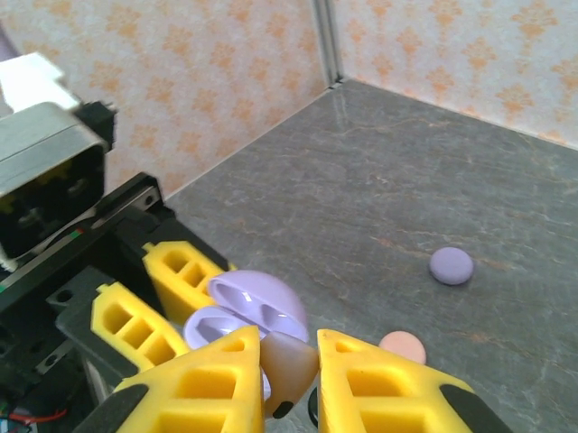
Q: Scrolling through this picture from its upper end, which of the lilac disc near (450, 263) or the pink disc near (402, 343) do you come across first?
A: the lilac disc
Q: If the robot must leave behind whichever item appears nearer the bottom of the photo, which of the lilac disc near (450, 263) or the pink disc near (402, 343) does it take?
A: the lilac disc
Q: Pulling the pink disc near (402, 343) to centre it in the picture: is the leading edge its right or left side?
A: left
